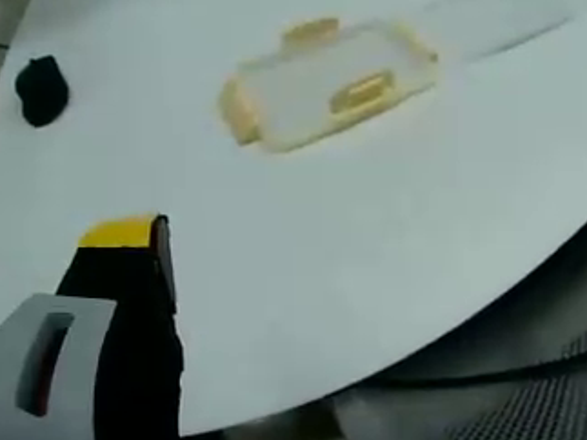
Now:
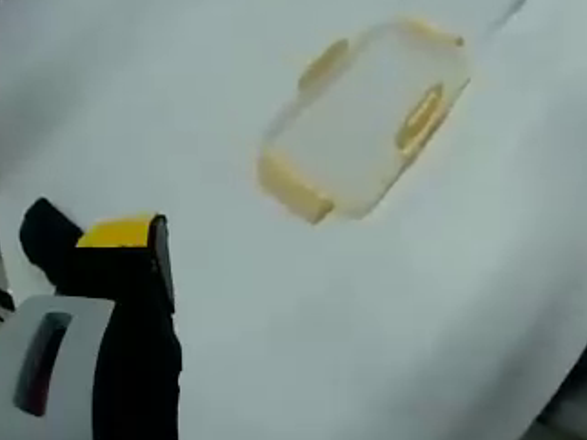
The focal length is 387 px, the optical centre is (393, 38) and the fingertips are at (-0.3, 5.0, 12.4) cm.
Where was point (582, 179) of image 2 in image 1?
[501, 194]
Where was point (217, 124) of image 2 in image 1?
[209, 52]
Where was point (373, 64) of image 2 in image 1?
[353, 48]
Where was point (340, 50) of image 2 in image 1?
[330, 26]
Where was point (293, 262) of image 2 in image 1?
[209, 166]
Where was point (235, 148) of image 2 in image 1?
[211, 70]
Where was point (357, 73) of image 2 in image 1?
[337, 51]
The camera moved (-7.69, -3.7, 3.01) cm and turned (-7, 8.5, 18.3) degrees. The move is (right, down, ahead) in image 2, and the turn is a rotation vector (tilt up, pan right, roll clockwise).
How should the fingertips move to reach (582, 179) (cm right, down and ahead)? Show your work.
In image 1: (501, 194)
Lens distortion: too large to triangulate
Depth ≈ 24.4 cm
Right of the camera ≈ 13.7 cm
Down from the camera ≈ 10.2 cm
Offset = (right, down, depth) - fingertips = (13.7, 10.2, 24.4) - (-0.3, 5.0, 12.4) = (14.0, 5.2, 12.0) cm
Between the fingers? no
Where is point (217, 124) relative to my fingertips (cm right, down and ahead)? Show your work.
In image 1: (209, 52)
Lens distortion: large, but it mostly cancels out here
With the camera's turn undone = (209, 52) rotated by (7, -8.5, -18.3) degrees = (143, 76)
Parallax in x = 143 - 217 = -74 px
Pixels from centre = 143 - 393 = -250 px
Depth = (focal length · move right - pixels from centre · move ahead) / parallax = (387 · (-7.69) - (-250) · 3.01) / (-74) = (-2976.03 - (-752.5)) / (-74) = -2223.53 / (-74) = 30.0 cm
Right of the camera ≈ -15.1 cm
Down from the camera ≈ 7.4 cm
Offset = (right, down, depth) - fingertips = (-15.1, 7.4, 30.0) - (-0.3, 5.0, 12.4) = (-14.8, 2.4, 17.6) cm
Between the fingers? no
